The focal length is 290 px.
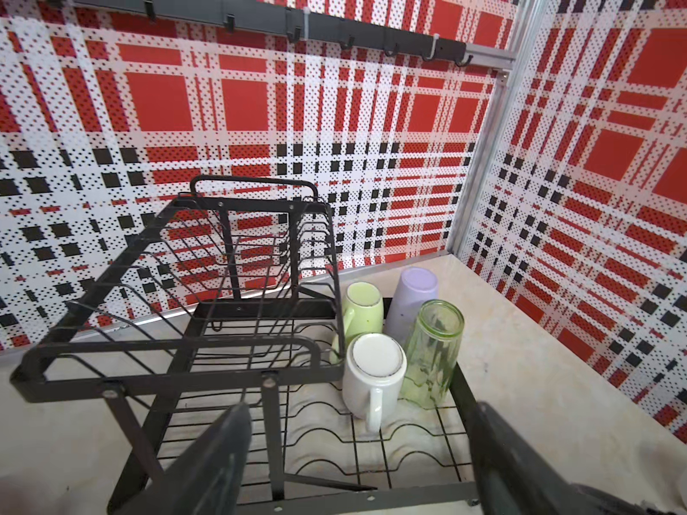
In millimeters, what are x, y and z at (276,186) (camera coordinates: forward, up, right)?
(568, 130, -127)

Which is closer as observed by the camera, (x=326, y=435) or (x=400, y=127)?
(x=326, y=435)

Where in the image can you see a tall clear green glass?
(433, 352)

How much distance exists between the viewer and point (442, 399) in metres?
0.426

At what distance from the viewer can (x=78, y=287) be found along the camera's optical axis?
511 millimetres

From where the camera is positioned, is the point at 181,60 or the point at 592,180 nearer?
the point at 181,60

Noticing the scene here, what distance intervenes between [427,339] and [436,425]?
14.0 cm

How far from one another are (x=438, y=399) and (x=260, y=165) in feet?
1.541

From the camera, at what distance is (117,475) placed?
0.357 meters

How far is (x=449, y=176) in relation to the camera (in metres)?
0.737

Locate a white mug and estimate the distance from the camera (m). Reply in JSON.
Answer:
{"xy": [375, 371], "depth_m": 0.373}

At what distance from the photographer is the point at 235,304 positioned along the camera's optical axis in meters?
0.516

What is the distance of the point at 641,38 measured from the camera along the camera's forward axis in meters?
0.440

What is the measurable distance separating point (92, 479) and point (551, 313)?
2.753 feet

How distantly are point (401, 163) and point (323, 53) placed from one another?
0.899ft

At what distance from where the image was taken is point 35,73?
1.169 feet

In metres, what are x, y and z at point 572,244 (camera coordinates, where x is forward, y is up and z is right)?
(0.585, 0.025, 0.484)

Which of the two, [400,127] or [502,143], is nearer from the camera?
[400,127]

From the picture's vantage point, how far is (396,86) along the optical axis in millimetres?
552
